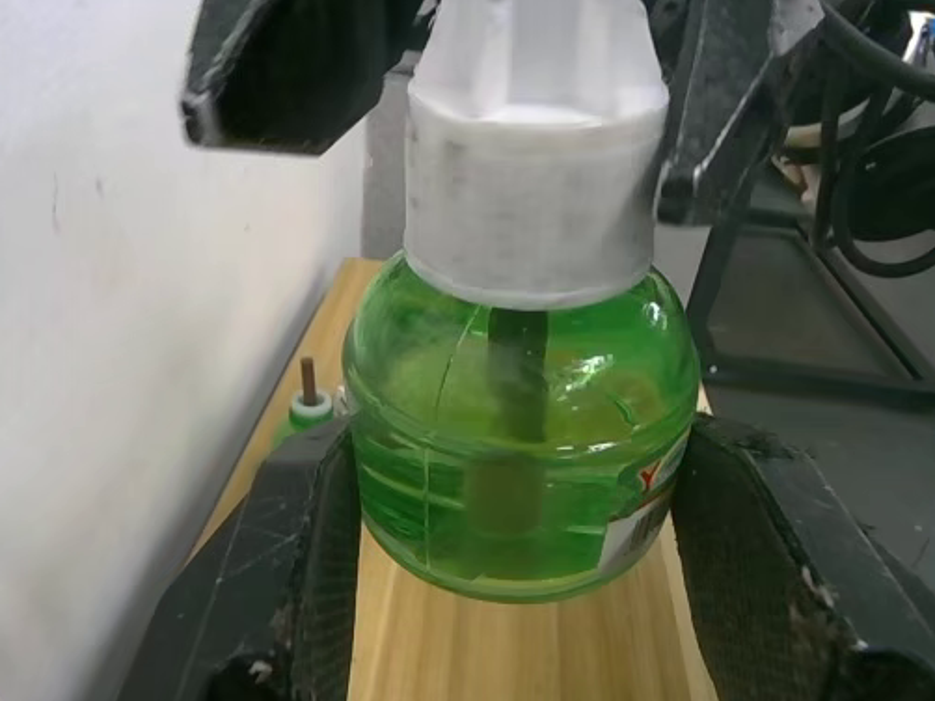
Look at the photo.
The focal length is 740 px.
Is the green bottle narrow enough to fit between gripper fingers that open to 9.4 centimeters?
Yes
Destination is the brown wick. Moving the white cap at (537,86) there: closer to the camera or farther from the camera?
farther
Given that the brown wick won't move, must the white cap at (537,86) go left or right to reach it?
left
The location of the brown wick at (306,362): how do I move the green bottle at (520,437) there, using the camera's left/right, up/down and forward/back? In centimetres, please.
8.0 left, 1.0 up, 30.4 forward
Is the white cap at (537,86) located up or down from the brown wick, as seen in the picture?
up
